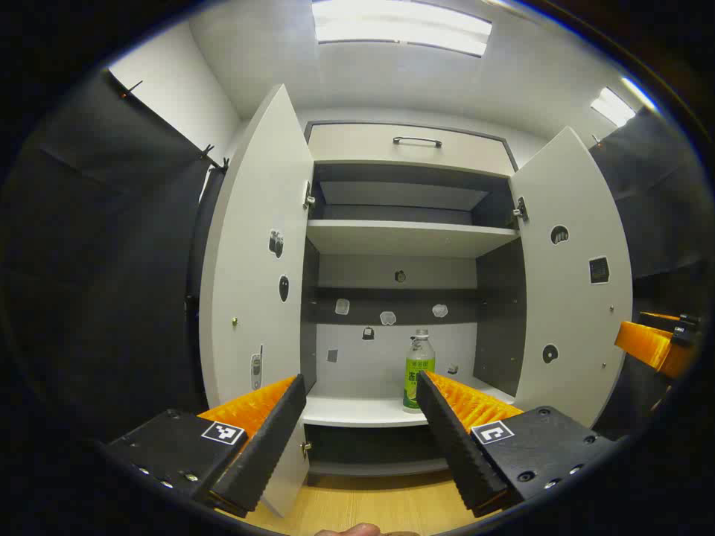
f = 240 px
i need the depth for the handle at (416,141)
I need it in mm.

~483 mm.

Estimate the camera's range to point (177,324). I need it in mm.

~716 mm.

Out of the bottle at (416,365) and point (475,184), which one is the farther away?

Point (475,184).

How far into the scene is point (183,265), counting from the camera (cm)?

~78.7 cm.

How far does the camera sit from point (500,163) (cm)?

~47.5 cm.

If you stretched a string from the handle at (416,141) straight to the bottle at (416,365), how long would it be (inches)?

~22.3 in.

